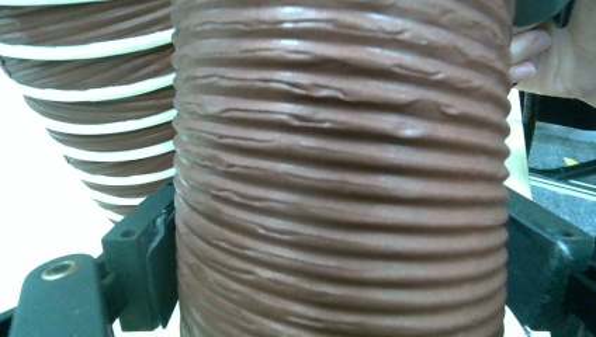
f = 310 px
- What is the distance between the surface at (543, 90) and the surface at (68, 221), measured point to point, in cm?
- 32.8 cm.
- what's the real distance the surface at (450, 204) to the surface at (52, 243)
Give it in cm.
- 23.5 cm.
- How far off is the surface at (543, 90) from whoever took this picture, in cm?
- 19.6 cm.
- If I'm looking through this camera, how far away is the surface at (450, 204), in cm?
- 5.1 cm.
